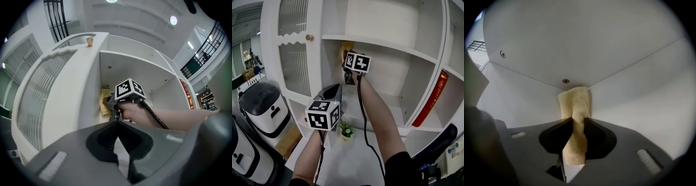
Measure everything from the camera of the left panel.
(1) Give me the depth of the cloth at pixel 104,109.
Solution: Approx. 273 mm
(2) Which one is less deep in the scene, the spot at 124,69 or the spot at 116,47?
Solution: The spot at 124,69
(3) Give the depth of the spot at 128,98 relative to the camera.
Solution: Approx. 161 mm
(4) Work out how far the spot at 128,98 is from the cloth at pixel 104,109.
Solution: Approx. 161 mm
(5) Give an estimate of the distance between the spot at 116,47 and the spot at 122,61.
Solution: Approx. 315 mm
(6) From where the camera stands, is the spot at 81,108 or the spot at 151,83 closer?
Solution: The spot at 81,108
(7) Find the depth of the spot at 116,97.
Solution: Approx. 168 mm
